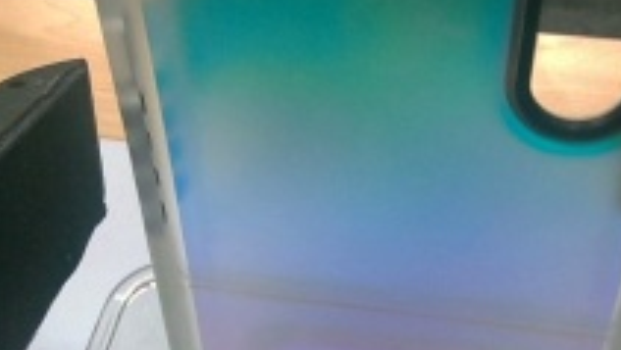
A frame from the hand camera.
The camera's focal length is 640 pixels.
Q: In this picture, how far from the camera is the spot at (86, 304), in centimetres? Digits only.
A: 19.8
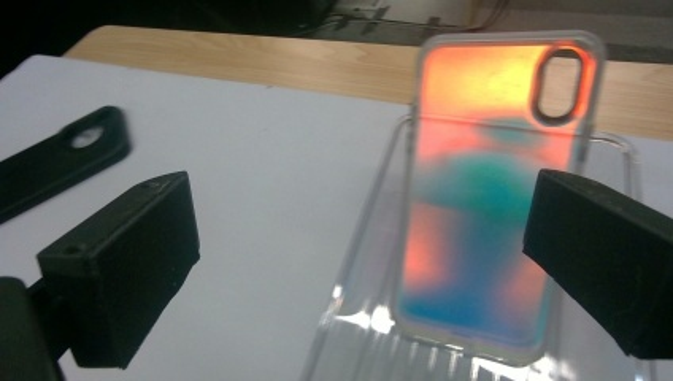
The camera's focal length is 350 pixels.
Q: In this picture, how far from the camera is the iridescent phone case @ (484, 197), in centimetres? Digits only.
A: 16.2
